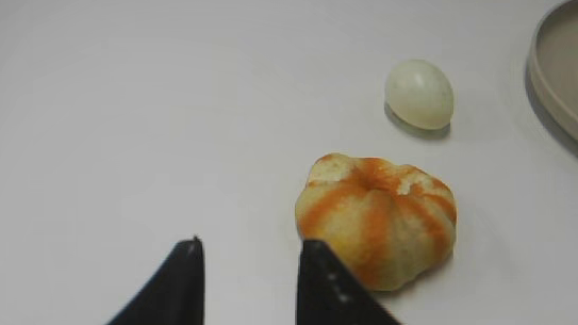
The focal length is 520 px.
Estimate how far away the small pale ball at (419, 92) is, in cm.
38.1
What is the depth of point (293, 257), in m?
0.34
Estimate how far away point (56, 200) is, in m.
0.38
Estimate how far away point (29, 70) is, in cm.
47.4
